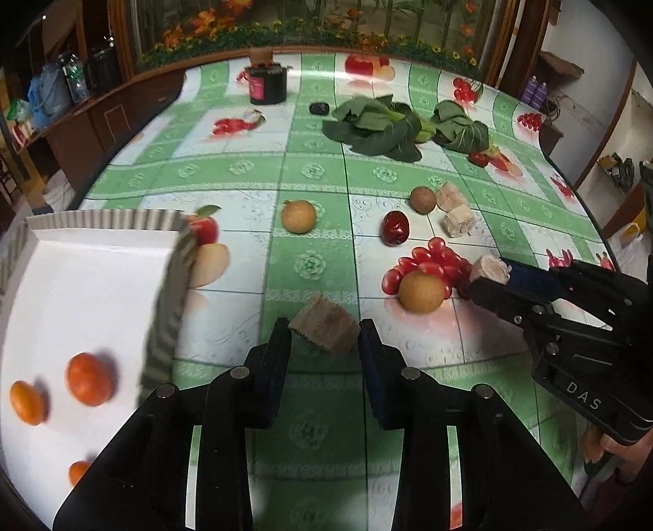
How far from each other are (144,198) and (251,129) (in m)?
0.150

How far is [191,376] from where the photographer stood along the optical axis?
0.119 meters

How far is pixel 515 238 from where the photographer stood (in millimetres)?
201

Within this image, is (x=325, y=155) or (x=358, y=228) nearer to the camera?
(x=358, y=228)

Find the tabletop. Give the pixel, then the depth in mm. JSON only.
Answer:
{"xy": [314, 172], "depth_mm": 219}

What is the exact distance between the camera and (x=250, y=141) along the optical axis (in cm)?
24.7

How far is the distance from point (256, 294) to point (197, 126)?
27.0 centimetres

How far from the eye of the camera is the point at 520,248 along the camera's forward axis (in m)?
0.194

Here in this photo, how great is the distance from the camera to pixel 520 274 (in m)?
0.129

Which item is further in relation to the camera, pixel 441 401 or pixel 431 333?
pixel 431 333

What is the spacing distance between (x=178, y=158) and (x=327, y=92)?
0.888 feet

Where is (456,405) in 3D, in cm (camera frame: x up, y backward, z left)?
(-4.5, -6.4, -4.3)

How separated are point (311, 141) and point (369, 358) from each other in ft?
0.779

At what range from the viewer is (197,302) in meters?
0.144

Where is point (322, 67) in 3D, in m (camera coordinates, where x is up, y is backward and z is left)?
(0.353, -0.342, 0.002)

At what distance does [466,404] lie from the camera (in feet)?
0.211

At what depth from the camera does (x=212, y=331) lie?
5.33 inches

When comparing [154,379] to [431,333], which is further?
[431,333]
